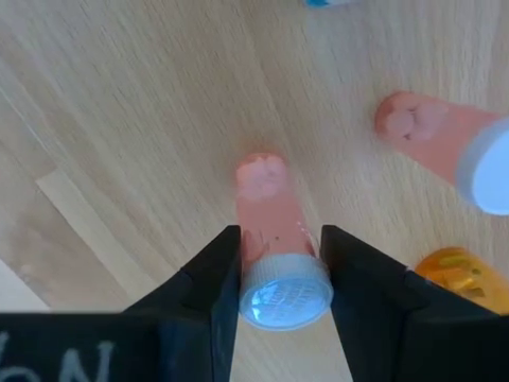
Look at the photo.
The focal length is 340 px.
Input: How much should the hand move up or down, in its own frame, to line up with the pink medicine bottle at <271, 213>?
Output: Looking through the wrist camera, the vertical separation between the gripper's forward line and the pink medicine bottle at <271, 213> is 1.1 cm up.
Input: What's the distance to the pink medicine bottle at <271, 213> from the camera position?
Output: Seen from the camera, the pink medicine bottle at <271, 213> lies at a depth of 10.8 cm.
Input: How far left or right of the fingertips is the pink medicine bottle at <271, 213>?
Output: Seen from the wrist camera, the pink medicine bottle at <271, 213> is offset from the fingertips by 0.2 cm to the left.
